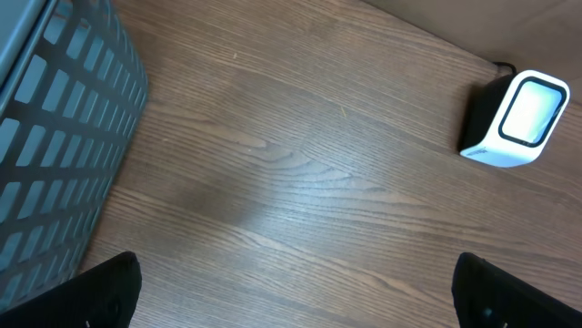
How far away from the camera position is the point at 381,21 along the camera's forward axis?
45.1cm

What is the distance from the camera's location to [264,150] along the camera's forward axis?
41.2cm

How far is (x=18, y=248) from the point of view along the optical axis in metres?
0.214

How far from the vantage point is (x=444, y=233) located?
448 mm

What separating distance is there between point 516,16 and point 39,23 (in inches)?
19.79

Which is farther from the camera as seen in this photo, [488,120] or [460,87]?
[460,87]

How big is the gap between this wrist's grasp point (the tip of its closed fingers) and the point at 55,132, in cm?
20.9

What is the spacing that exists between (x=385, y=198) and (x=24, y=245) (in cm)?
40.2

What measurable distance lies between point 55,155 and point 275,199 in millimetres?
252

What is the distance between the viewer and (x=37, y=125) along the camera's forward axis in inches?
7.31

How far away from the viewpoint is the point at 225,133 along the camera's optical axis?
0.406 metres

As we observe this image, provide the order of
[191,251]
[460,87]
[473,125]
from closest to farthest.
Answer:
[191,251]
[473,125]
[460,87]

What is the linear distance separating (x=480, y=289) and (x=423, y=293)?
42.2 cm

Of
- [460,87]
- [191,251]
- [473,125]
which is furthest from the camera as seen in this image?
[460,87]

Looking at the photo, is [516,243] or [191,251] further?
[516,243]

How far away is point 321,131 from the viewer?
0.427m

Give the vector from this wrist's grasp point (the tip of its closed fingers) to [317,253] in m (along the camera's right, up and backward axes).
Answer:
(0.036, -0.091, -0.321)

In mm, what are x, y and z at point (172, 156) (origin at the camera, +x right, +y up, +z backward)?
(-161, 12, -393)

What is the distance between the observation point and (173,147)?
394mm

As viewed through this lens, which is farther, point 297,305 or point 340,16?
point 340,16

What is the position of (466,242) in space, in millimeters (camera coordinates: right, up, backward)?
(269, -120, -453)

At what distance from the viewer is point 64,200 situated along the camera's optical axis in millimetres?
256

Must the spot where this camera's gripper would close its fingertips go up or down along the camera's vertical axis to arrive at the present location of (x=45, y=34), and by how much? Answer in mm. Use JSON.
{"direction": "up", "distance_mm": 107}

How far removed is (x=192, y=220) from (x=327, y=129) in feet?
0.739

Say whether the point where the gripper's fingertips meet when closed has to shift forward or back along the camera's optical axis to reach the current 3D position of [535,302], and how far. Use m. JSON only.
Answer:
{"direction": "back", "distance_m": 0.033}

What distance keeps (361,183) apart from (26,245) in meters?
0.370

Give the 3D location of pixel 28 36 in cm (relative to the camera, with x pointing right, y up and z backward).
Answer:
(-13.7, 6.7, -15.2)
